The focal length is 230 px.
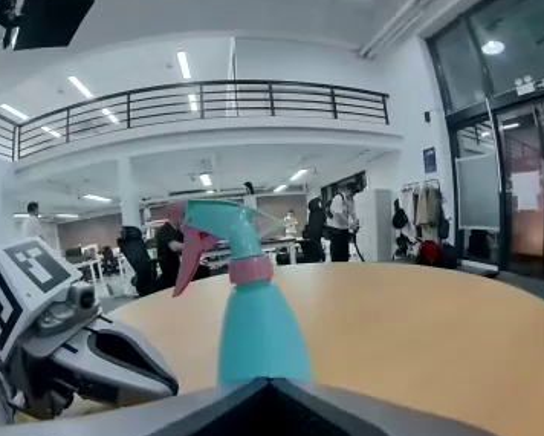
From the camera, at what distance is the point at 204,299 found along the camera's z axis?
1.784 ft

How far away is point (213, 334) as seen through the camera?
343 mm

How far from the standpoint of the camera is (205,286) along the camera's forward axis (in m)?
0.67

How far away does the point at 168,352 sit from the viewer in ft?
0.92

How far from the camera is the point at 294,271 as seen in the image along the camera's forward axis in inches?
31.70

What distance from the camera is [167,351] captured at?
0.938 feet

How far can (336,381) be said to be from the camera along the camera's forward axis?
19.8cm

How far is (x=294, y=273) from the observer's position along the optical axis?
0.79m

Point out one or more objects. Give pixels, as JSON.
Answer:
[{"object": "bottle", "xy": [262, 325]}]
